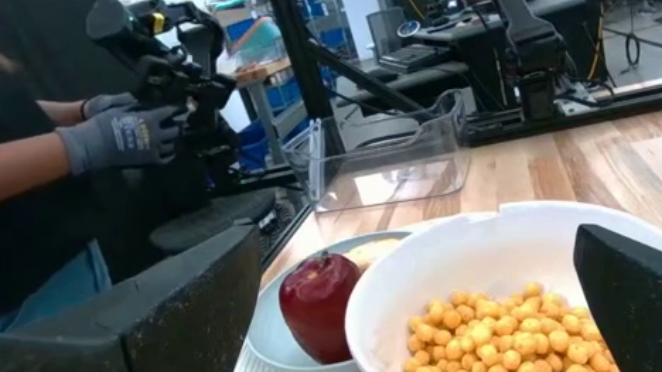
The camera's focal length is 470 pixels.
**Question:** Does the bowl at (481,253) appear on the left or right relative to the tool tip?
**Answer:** right

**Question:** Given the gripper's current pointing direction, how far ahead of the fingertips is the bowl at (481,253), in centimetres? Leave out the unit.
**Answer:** 20.3

